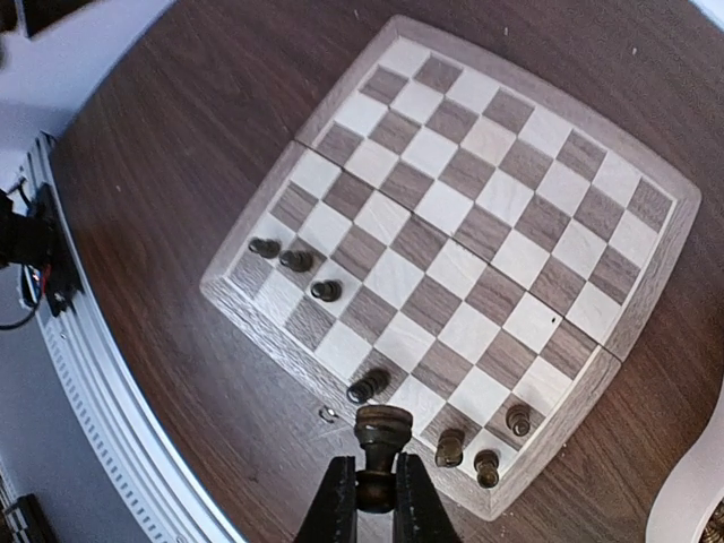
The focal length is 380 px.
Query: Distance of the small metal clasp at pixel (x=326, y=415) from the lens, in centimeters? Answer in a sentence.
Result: In camera coordinates, the small metal clasp at pixel (x=326, y=415) has a depth of 28 centimeters.
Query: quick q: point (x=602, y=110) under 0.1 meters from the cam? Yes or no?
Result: No
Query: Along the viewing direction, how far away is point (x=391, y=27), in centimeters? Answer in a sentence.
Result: Point (x=391, y=27) appears at a camera distance of 28 centimeters.
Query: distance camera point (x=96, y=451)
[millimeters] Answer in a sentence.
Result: The estimated depth of point (x=96, y=451) from the camera is 336 millimeters.
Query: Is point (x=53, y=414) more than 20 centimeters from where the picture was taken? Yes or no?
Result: Yes
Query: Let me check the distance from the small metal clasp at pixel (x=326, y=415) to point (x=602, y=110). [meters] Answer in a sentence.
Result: The small metal clasp at pixel (x=326, y=415) and point (x=602, y=110) sit about 0.33 meters from each other.
